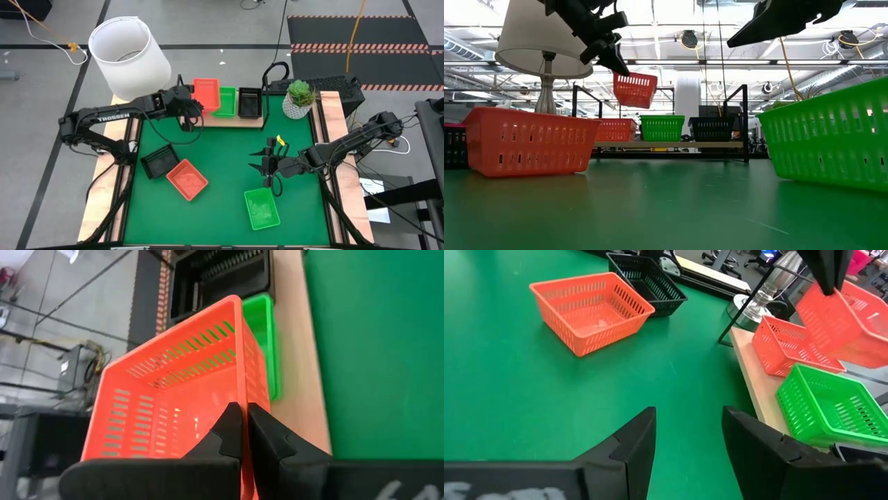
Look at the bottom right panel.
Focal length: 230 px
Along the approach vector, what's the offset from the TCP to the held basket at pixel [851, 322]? 0.167 meters.
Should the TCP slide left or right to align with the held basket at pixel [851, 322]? Right.
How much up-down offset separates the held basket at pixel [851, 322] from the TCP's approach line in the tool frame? Up 0.023 meters.
